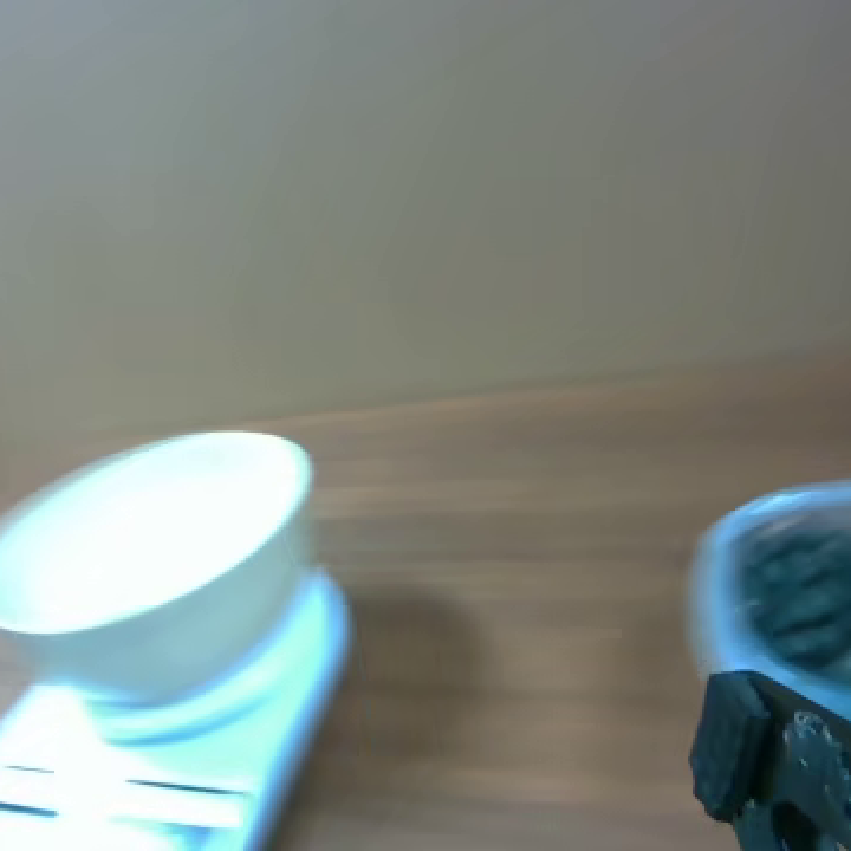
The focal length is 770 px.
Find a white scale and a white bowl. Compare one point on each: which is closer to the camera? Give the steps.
White scale: pixel (159, 778), depth ≈ 32.4 cm
White bowl: pixel (133, 575), depth ≈ 43.8 cm
Compare the depths: 32.4 < 43.8
Closer to the camera: white scale
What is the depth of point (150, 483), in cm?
44.3
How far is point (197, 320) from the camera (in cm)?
71.4
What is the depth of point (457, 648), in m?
0.379
